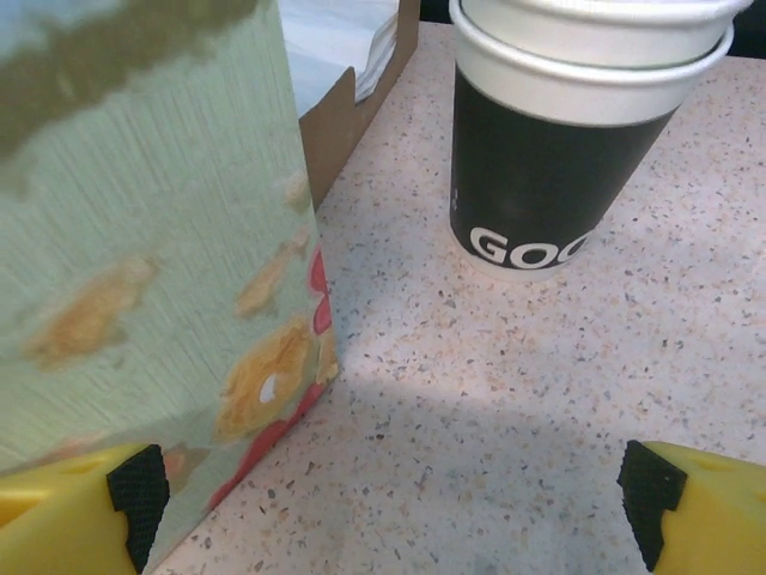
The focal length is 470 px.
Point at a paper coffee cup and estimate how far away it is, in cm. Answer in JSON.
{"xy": [552, 137], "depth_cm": 15.2}
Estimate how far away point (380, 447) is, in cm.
17.4
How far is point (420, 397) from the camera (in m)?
0.187
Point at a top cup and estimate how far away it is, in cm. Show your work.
Location: (589, 32)
Edges: (487, 34), (723, 34)
Size in the image = 723 - 487 = 236 px
Real size ≈ 6.4 cm
Depth = focal length · real size / size in the image = 470 · 6.4 / 236 = 12.7 cm
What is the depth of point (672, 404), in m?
0.186
